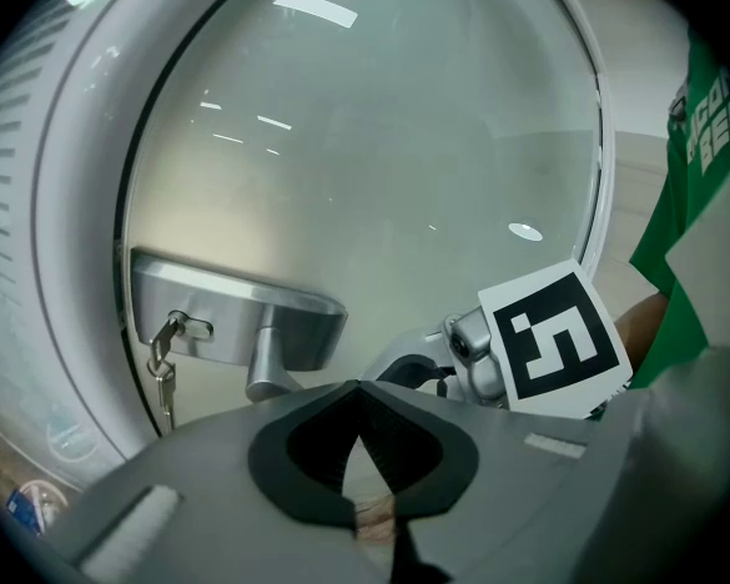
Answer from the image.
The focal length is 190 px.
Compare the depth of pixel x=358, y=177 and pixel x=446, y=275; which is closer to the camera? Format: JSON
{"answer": "pixel x=358, y=177"}

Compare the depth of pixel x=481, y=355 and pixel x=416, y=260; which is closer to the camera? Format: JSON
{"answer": "pixel x=481, y=355"}

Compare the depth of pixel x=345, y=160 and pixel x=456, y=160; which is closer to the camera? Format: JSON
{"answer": "pixel x=345, y=160"}

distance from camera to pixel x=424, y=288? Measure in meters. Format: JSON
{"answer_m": 0.199}

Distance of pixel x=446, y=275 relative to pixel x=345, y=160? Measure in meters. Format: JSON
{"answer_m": 0.155}

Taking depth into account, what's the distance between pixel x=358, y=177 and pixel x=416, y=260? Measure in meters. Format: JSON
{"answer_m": 0.092}

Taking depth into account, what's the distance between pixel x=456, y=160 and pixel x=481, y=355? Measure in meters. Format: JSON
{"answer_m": 0.170}

